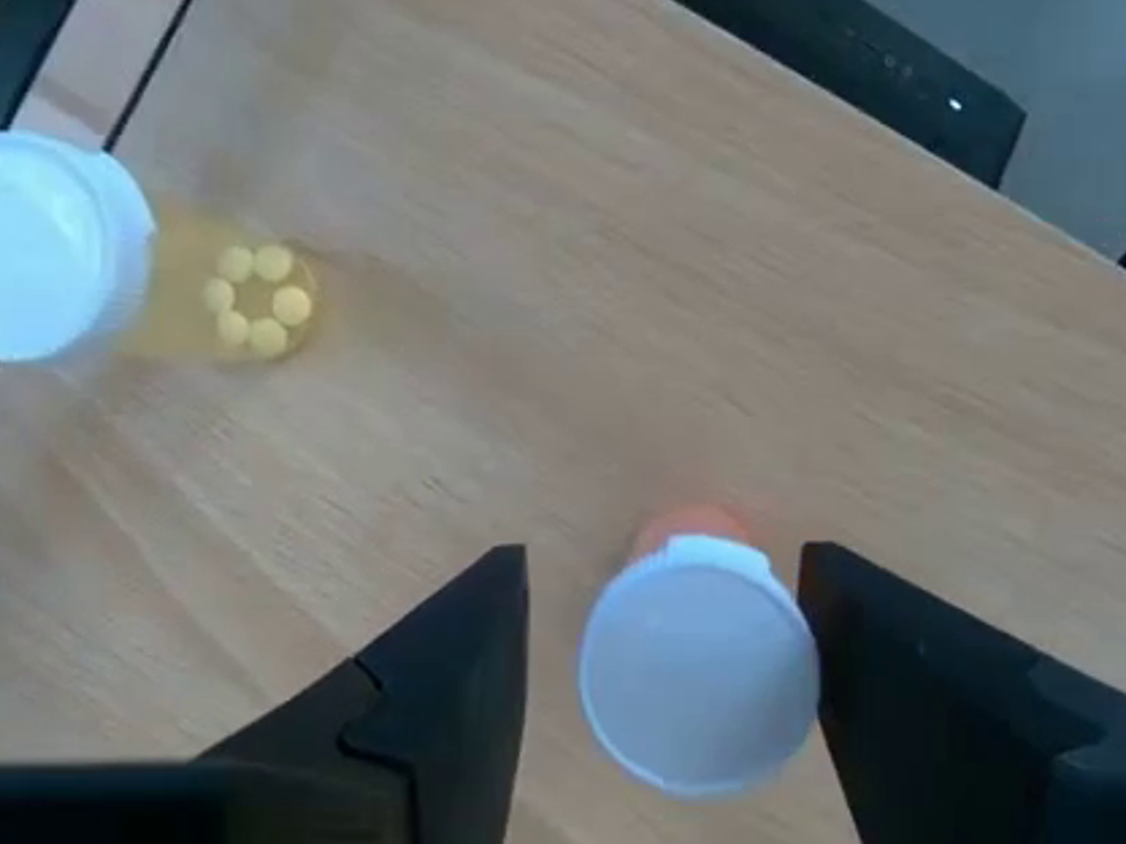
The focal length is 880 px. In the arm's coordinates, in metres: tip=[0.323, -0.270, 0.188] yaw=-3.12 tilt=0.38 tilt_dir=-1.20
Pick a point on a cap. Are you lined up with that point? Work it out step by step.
Cap: at (699, 647)
Spot straight below the gripper: (680, 576)
Offset right in the picture ≈ 0.002 m
Offset up in the picture ≈ -0.004 m
Picture right, in the arm's axes = (cos(yaw), sin(yaw)) = (cos(-3.12), sin(-3.12)) = (-1.000, -0.022)
Picture up, in the arm's axes = (-sin(yaw), cos(yaw)) = (0.022, -1.000)
Move = offset right · picture right + offset up · picture up = 0.002 · (-1.000, -0.022) + (-0.004) · (0.022, -1.000) = (-0.002, 0.004) m
New position = tip + move = (0.323, -0.270) + (-0.002, 0.004) = (0.321, -0.266) m
Distance to move = √((-0.002)² + 0.004²) = 0.004 m
Lined up (within 0.02 m)? 0.004 < 0.02, so yes
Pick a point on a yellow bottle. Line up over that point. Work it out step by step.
Yellow bottle: at (69, 263)
Spot straight below the gripper: (680, 576)
Offset right in the picture ≈ -0.068 m
Offset up in the picture ≈ 0.037 m
Picture right, in the arm's axes = (cos(yaw), sin(yaw)) = (cos(-3.12), sin(-3.12)) = (-1.000, -0.022)
Picture up, in the arm's axes = (-sin(yaw), cos(yaw)) = (0.022, -1.000)
Move = offset right · picture right + offset up · picture up = -0.068 · (-1.000, -0.022) + 0.037 · (0.022, -1.000) = (0.069, -0.036) m
New position = tip + move = (0.323, -0.270) + (0.069, -0.036) = (0.392, -0.306) m
Distance to move = √(0.069² + (-0.036)²) = 0.078 m
Lined up before moving (within 0.02 m)? 0.078 ≥ 0.02, so no
